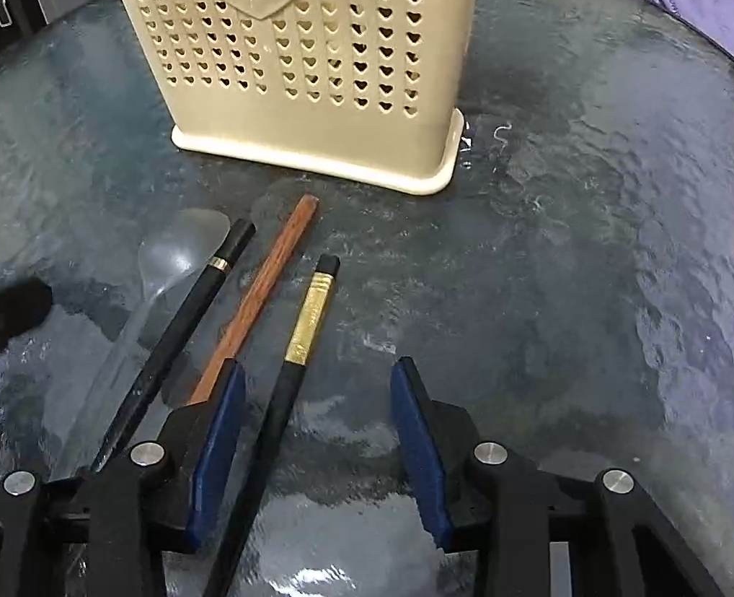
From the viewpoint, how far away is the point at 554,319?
0.15 metres

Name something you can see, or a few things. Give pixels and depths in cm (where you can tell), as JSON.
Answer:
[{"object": "brown chopstick", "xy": [256, 298], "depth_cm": 14.5}, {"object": "gold band", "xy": [299, 359]}, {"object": "clear plastic spoon", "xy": [177, 255]}, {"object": "black chopstick", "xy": [180, 338], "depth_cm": 13.9}]

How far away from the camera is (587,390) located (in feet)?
0.44

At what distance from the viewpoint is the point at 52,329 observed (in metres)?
0.14

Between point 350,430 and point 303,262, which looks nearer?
point 350,430

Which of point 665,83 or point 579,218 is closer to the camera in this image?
point 579,218

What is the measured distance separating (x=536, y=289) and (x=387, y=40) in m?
0.10

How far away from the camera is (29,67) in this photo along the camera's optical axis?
0.27 m

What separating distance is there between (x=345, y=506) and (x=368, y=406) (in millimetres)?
31

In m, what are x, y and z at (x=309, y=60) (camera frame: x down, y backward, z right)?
(-0.082, -0.137, -0.018)

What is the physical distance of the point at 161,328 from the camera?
14.5 centimetres

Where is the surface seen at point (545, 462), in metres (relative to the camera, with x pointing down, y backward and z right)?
(0.051, -0.123, 0.056)

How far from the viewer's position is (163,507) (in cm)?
6.6

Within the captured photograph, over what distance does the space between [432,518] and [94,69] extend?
0.34 meters

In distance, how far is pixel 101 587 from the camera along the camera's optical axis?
44mm

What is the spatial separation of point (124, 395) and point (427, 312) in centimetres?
10.7

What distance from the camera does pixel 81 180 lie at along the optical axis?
0.18m

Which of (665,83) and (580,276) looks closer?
(580,276)
